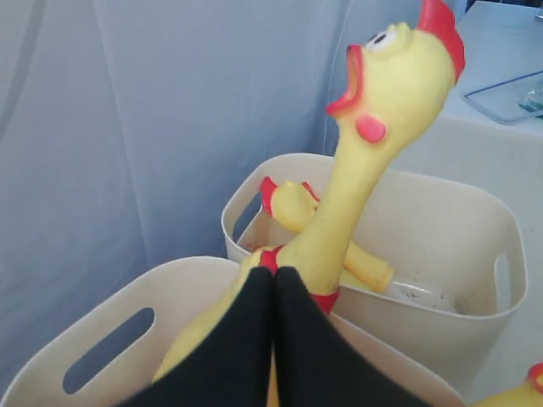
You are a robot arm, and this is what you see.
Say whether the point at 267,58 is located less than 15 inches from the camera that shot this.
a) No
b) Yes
a
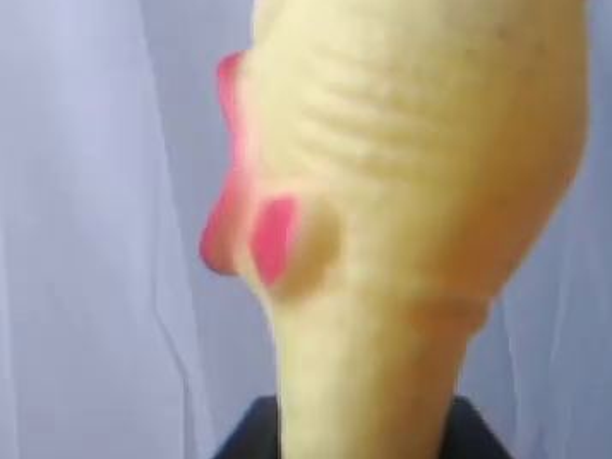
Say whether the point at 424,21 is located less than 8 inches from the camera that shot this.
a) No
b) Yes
b
